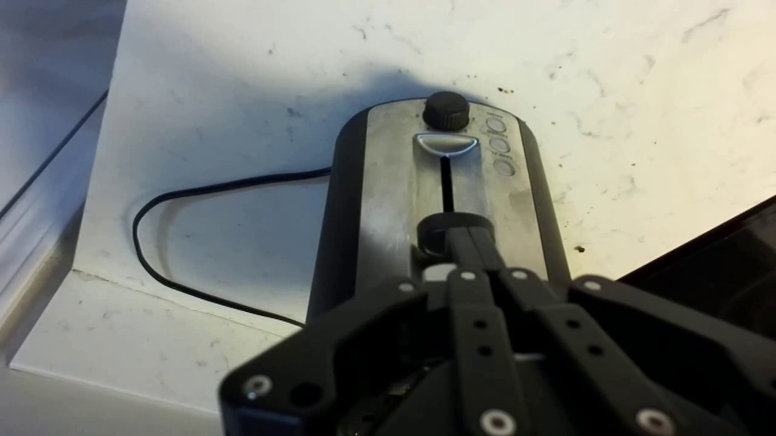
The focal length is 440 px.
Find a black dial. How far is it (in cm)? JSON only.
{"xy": [446, 110], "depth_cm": 26.6}
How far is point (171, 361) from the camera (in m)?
0.495
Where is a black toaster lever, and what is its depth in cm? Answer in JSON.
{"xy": [430, 232], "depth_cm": 20.2}
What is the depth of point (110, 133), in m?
0.352
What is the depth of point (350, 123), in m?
0.303
